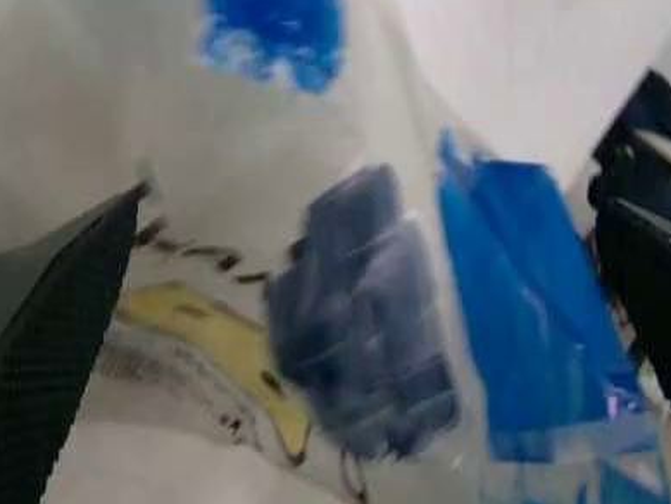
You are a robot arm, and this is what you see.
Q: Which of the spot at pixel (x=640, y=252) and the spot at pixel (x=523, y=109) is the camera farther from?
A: the spot at pixel (x=523, y=109)
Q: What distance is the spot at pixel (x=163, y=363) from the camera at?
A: 422 mm
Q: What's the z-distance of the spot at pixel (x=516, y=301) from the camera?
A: 181 mm
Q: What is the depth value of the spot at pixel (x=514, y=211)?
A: 188 mm
